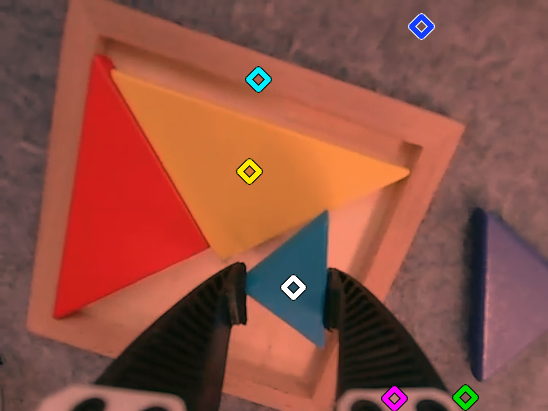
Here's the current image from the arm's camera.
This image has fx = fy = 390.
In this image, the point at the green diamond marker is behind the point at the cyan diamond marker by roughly 1.5 inches.
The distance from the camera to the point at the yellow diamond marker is 4.8 inches.
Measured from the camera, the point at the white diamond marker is 4.5 inches away.
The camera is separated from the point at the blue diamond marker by 4.6 inches.
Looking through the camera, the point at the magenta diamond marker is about 2.9 inches away.
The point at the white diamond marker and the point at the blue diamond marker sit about 3.4 inches from each other.
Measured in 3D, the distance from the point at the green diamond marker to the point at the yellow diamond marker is 4.9 inches.
